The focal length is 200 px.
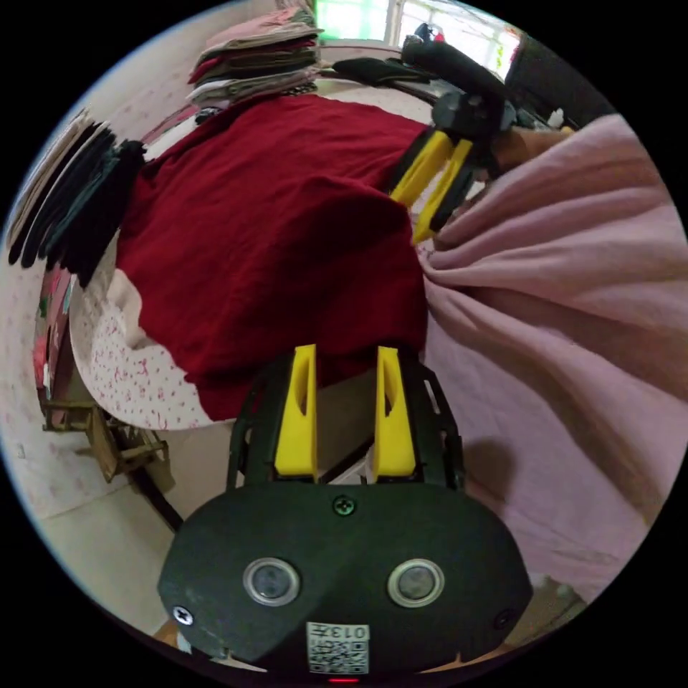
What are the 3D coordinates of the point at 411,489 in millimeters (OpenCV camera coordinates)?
(19, 41, 49)

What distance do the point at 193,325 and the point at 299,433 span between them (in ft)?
0.650

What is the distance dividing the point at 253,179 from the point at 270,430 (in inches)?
12.32

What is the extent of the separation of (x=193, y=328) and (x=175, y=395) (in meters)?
0.080

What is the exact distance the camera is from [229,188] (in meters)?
0.202

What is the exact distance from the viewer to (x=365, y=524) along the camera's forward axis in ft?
0.135

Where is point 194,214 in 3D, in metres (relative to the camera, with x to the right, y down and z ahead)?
(-0.216, -0.191, 0.199)

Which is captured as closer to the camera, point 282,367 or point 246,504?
point 246,504

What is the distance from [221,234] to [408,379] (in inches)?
10.21

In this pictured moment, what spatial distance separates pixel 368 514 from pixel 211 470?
9.21 inches

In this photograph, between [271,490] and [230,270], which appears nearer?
[271,490]

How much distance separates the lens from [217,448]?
0.592ft

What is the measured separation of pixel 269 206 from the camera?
0.198 metres

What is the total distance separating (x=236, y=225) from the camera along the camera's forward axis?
0.643 ft

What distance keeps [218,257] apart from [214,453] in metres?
0.225

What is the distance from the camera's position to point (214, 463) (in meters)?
0.179

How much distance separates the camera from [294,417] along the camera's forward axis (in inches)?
3.07

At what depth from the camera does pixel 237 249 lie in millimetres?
195

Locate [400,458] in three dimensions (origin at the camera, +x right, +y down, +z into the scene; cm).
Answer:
(1.9, 3.9, 6.4)

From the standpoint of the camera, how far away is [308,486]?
5.0 cm

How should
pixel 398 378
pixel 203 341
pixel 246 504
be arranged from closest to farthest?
pixel 246 504, pixel 398 378, pixel 203 341

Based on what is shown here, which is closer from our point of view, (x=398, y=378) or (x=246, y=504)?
(x=246, y=504)

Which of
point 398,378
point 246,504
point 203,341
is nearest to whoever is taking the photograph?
point 246,504
